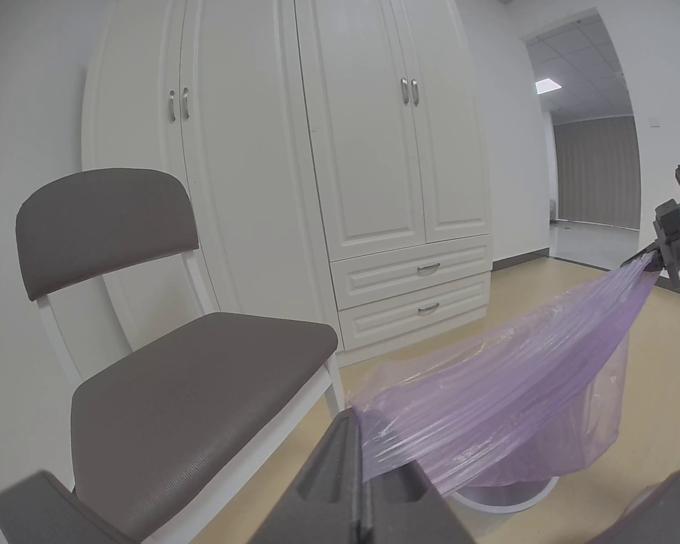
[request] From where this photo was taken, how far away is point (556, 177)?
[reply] 4023 millimetres.
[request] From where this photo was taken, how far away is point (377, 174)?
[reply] 783 millimetres.
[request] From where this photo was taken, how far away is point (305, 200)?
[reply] 740 millimetres.
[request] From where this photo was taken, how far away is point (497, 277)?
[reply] 1609 millimetres.
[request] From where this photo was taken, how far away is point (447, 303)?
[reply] 977 millimetres.
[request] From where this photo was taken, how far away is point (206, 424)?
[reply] 173 millimetres.
